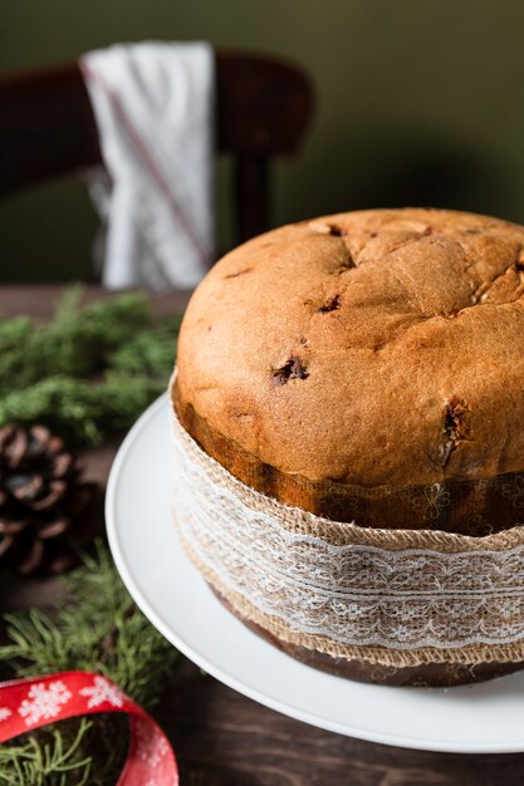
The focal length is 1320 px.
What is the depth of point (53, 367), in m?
1.145
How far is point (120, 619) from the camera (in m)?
0.942
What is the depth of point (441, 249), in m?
0.877
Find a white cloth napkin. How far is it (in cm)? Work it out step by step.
Pixel: (153, 162)
Endpoints: (151, 42), (158, 288)
Size in pixels = sqrt((158 - 151)**2 + (288 - 42)**2) = 246 px
True size ~ 27.0 cm
Distance = focal length * true size / size in pixels = 1320 * 27.0 / 246 = 144.9 cm
